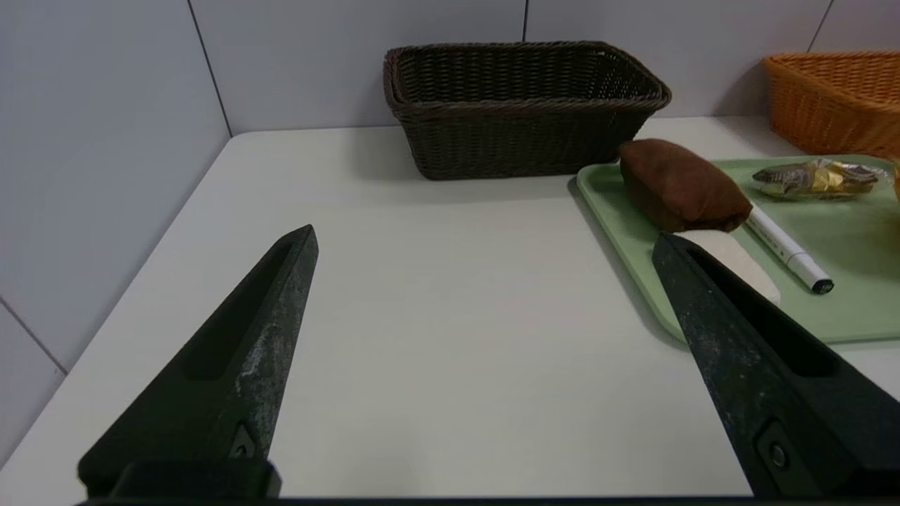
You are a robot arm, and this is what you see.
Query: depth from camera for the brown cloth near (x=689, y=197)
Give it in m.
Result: Roughly 0.389m.
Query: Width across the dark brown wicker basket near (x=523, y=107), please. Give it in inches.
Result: I'd estimate 10.5in.
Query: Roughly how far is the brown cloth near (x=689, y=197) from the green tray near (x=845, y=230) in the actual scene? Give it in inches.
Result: 7.4in or so.
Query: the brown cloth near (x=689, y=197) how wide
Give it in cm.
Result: It measures about 7.2cm.
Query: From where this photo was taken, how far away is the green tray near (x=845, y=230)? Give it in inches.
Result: About 17.2in.
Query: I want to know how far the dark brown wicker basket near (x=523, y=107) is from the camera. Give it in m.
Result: That's 0.432m.
